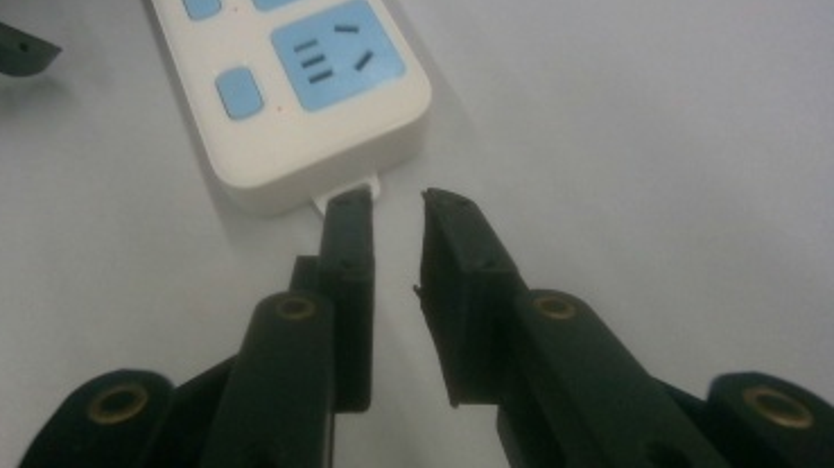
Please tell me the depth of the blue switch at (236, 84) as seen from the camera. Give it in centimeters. About 15.4 centimeters.
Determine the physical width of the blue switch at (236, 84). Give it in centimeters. About 1.1 centimeters.
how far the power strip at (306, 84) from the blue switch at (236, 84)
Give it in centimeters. About 2.2 centimeters.
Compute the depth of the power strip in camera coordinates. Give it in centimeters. About 15.3 centimeters.
